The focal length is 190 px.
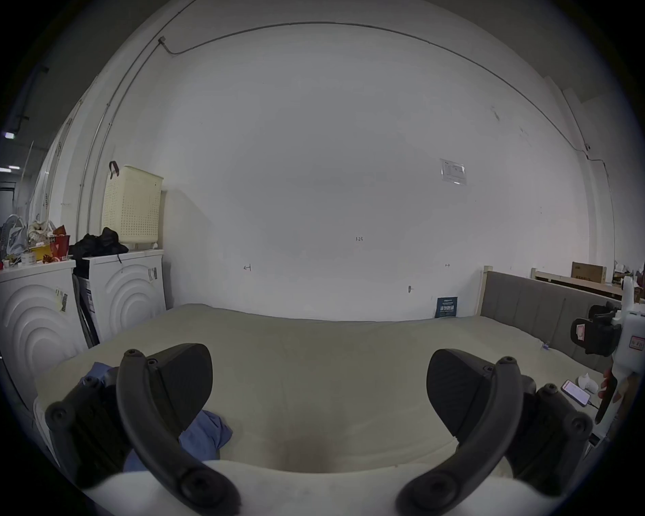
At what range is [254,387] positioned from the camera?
1.487 ft

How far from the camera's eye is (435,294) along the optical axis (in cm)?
109.5

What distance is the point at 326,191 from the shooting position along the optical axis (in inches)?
41.10

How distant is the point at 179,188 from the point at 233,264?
69.1cm

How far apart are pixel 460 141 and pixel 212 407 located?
191.6 centimetres

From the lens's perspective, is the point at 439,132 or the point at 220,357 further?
the point at 439,132

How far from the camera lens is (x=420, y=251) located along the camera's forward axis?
1076mm

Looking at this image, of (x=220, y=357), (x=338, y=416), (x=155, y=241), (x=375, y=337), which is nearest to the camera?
(x=338, y=416)

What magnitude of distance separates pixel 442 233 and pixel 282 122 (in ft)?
4.042

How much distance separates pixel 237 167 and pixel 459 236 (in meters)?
1.488

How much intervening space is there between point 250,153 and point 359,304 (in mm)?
1130

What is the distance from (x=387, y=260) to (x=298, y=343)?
668 millimetres

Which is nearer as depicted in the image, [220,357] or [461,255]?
[220,357]

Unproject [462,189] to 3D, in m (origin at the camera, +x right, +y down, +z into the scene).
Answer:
(0.960, -0.474, 1.045)

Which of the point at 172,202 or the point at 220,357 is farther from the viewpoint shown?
the point at 172,202

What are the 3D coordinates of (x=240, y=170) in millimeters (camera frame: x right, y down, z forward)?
(-497, -536, 1029)

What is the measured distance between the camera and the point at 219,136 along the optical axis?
100.4cm

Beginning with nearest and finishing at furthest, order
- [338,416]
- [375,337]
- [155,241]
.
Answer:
[338,416] → [375,337] → [155,241]

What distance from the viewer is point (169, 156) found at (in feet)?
3.312

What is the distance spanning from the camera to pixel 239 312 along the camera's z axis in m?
1.067

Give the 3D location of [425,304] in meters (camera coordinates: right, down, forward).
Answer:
(0.661, 0.295, 1.098)

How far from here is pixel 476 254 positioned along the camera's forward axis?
1.075 m

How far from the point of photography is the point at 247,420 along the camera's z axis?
1.078ft
